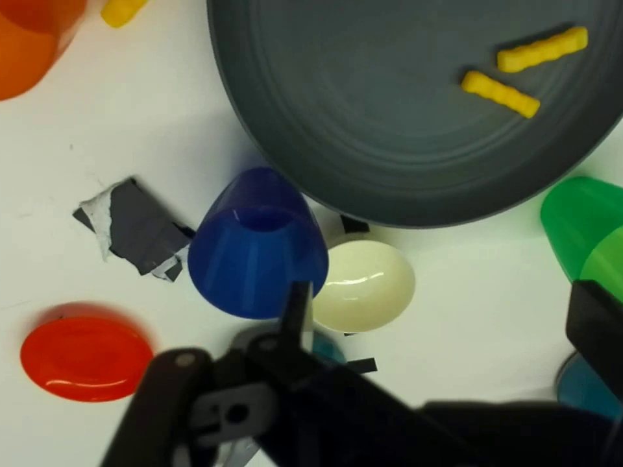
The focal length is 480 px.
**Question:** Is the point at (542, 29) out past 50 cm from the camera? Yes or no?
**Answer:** No

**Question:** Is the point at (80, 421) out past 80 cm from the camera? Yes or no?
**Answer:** No

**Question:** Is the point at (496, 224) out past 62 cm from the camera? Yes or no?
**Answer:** No

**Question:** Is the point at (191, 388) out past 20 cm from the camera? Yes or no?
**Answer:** No

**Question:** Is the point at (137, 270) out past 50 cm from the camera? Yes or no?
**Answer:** No

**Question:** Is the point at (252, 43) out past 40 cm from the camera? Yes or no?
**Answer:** No

